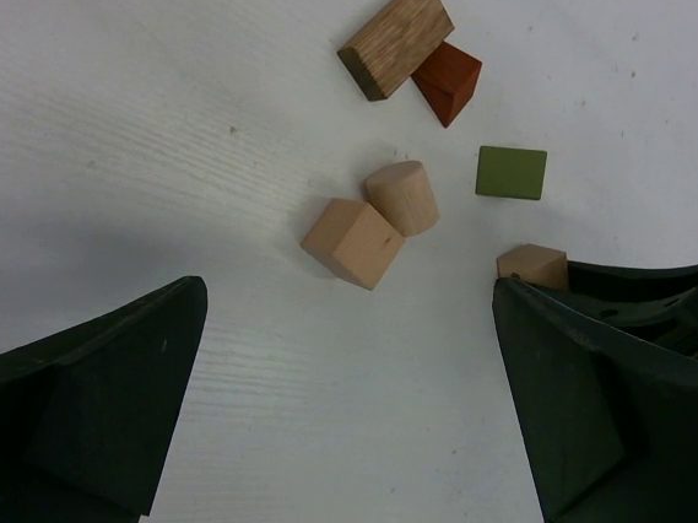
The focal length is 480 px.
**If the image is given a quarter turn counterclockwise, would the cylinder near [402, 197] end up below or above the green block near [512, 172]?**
below

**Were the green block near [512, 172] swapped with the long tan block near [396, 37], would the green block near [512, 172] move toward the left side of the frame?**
yes

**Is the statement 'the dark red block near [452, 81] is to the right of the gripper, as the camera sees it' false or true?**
true

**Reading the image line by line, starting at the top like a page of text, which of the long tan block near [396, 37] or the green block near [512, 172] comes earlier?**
the long tan block

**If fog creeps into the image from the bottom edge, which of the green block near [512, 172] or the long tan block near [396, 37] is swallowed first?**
the green block

